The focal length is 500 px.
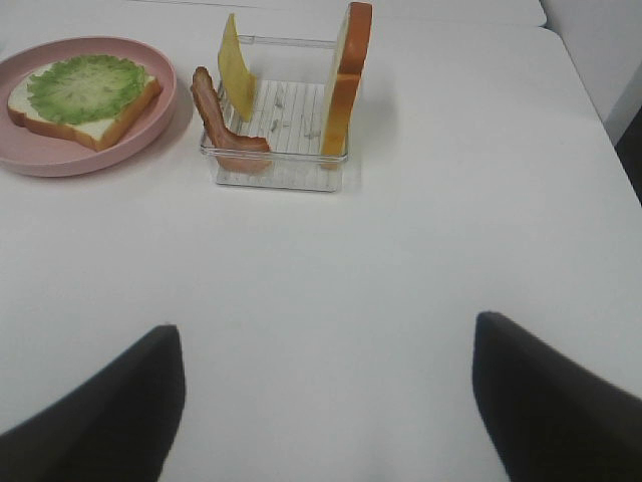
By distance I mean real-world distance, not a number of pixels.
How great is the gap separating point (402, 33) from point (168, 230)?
0.410 m

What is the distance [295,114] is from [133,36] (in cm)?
24.9

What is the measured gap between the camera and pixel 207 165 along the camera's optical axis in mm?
493

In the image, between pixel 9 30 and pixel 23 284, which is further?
pixel 9 30

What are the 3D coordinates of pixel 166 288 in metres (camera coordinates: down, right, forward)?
(0.053, -0.124, 0.402)

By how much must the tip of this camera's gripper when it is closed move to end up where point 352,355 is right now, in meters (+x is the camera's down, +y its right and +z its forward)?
(0.067, 0.023, 0.250)

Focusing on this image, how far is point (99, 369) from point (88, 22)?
18.91 inches

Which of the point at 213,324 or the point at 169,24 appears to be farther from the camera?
the point at 169,24

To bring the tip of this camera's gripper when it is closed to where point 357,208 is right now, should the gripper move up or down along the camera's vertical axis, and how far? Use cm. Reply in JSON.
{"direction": "up", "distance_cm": 4.4}

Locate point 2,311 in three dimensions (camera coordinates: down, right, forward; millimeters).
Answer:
(68, -241, 384)

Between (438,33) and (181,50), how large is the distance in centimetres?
32.9

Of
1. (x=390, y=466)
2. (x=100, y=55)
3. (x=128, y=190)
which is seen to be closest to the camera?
(x=390, y=466)

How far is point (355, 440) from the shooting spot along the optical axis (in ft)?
1.091

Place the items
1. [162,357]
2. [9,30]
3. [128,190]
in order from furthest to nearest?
[9,30] → [128,190] → [162,357]

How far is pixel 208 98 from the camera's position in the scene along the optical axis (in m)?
0.442

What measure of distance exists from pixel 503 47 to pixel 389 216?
329 millimetres

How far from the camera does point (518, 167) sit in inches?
19.87

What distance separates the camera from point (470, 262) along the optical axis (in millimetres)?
428

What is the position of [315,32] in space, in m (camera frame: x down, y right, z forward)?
(-0.245, -0.007, 0.651)

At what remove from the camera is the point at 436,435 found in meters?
0.337

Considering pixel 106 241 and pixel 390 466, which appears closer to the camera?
pixel 390 466

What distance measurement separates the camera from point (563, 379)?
0.284 feet

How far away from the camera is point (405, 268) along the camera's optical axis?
422 millimetres

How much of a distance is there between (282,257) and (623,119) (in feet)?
1.332

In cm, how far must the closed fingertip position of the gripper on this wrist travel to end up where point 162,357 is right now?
3.7

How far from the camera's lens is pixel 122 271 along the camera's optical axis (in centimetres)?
41.1

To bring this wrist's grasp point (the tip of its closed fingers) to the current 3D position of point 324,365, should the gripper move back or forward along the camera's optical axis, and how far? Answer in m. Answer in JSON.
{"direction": "forward", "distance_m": 0.245}
